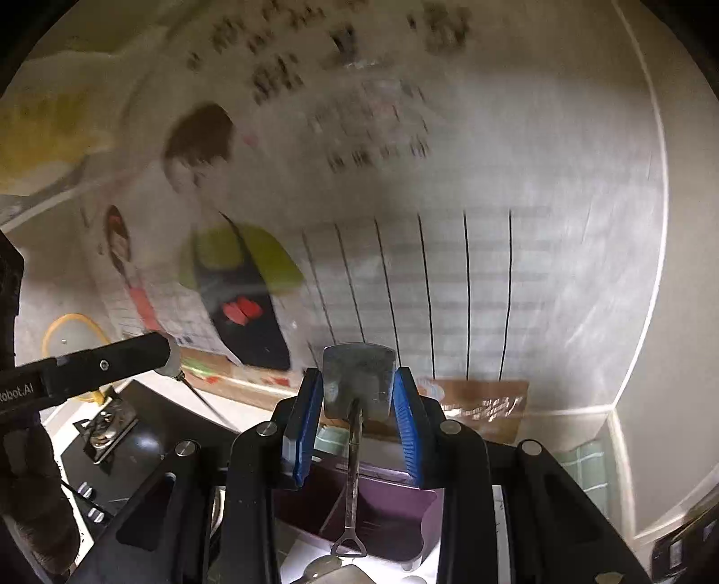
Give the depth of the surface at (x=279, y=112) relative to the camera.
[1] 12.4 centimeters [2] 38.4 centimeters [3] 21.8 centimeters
[3]
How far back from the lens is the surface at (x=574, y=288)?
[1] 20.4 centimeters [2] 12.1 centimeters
[1]
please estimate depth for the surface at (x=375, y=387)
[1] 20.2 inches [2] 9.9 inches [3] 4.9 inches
[3]
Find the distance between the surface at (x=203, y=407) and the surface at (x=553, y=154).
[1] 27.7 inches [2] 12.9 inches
[1]
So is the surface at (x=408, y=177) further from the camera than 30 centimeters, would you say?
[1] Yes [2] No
[2]
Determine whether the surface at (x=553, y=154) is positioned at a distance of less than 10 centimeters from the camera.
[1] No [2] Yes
[1]
